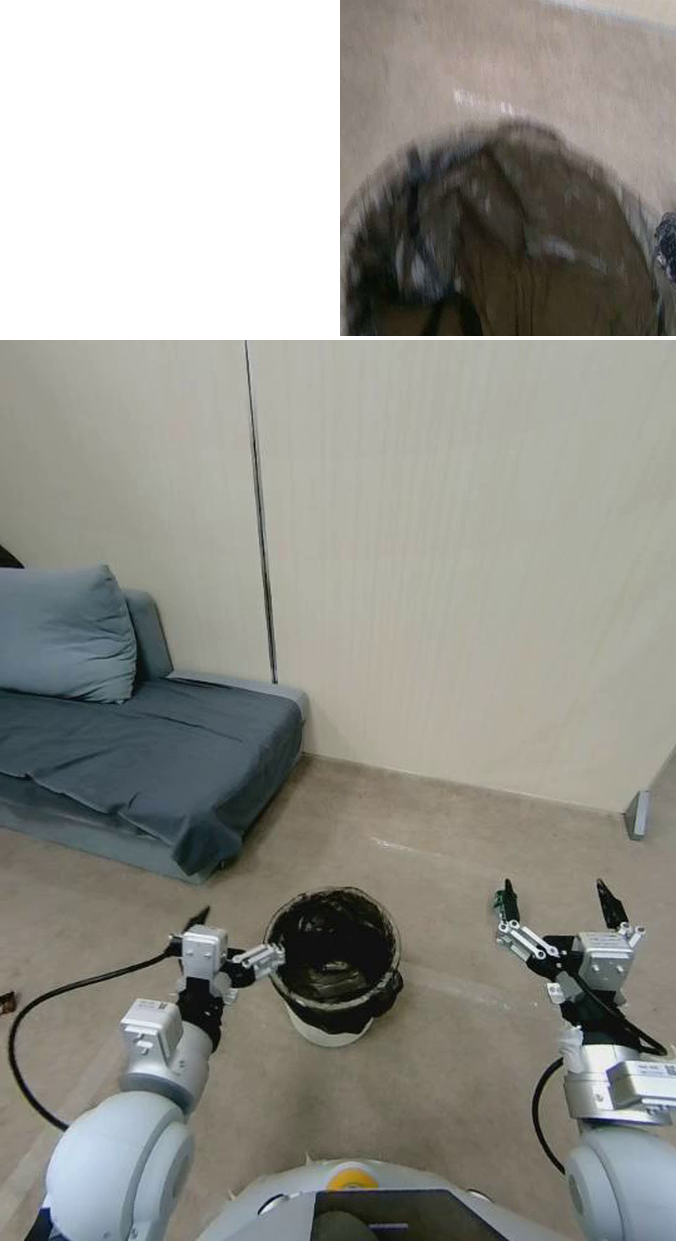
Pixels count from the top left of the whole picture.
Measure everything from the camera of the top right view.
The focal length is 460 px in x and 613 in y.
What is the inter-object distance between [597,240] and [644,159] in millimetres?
524

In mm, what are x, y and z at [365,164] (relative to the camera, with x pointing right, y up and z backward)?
(-217, 4, -685)

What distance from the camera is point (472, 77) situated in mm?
889

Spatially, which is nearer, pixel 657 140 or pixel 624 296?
pixel 624 296

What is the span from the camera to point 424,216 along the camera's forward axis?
0.36 meters

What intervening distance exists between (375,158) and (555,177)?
1.329 feet

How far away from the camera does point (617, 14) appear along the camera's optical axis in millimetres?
1228

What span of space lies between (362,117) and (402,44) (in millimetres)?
197

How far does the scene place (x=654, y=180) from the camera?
845 millimetres

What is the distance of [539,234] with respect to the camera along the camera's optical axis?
41.0 cm

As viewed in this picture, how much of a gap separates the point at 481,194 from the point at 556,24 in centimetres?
77.9

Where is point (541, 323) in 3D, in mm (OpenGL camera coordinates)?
(30, -111, -447)

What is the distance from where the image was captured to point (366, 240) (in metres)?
0.30

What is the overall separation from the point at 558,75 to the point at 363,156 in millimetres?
449

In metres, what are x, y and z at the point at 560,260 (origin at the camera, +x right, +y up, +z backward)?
(0.044, -0.060, -0.412)

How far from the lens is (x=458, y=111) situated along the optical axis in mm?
823

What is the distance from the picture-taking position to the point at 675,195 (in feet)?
2.76

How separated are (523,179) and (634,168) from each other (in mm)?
508

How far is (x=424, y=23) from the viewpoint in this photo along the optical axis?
966 mm
